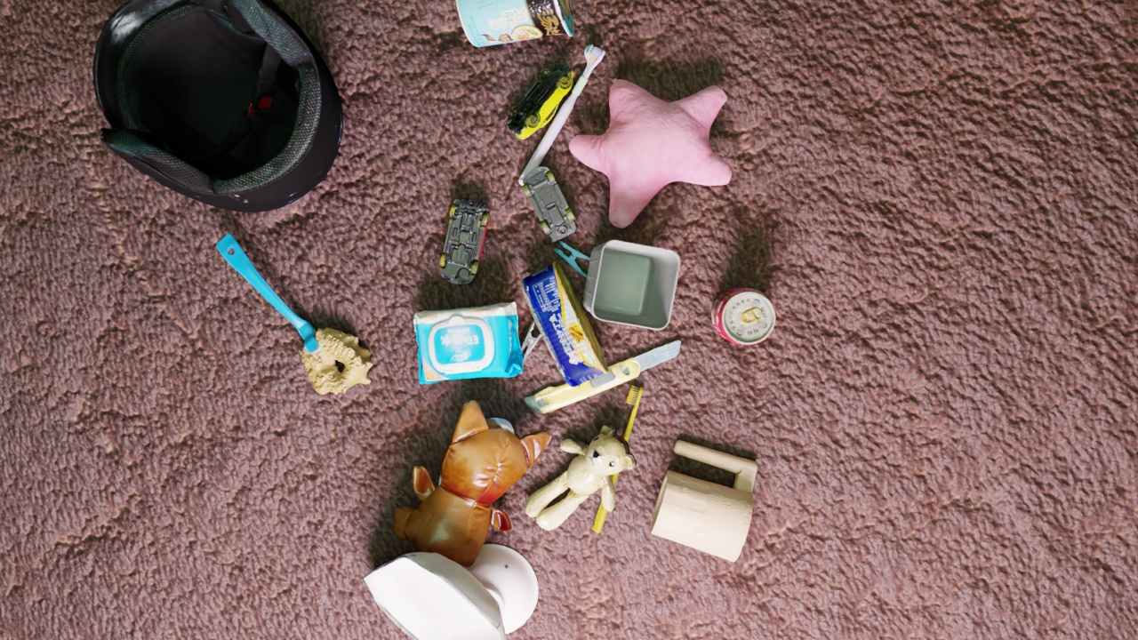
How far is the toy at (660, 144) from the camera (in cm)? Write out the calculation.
Edge pixels: (573, 155), (719, 156)
Actual span across the view ~ 17.3 cm
Span in pixels = sqrt((719 - 573)**2 + (156 - 155)**2) = 146 px
Focal length ~ 820 px
Distance from the camera = focal length * actual span / span in pixels = 820 * 17.3 / 146 = 97.2 cm
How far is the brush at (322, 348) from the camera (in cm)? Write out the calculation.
Edge pixels: (230, 233), (341, 393)
Actual span across the view ~ 24.3 cm
Span in pixels = sqrt((341 - 230)**2 + (393 - 233)**2) = 195 px
Distance from the camera = focal length * actual span / span in pixels = 820 * 24.3 / 195 = 102.2 cm
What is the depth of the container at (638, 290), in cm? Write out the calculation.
Edge pixels: (586, 275), (675, 291)
Actual span across the view ~ 10.5 cm
Span in pixels = sqrt((675 - 586)**2 + (291 - 275)**2) = 90 px
Distance from the camera = focal length * actual span / span in pixels = 820 * 10.5 / 90 = 95.7 cm
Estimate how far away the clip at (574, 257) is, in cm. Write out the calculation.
Edge pixels: (554, 248), (586, 276)
Actual span across the view ~ 5.2 cm
Span in pixels = sqrt((586 - 554)**2 + (276 - 248)**2) = 43 px
Distance from the camera = focal length * actual span / span in pixels = 820 * 5.2 / 43 = 99.2 cm
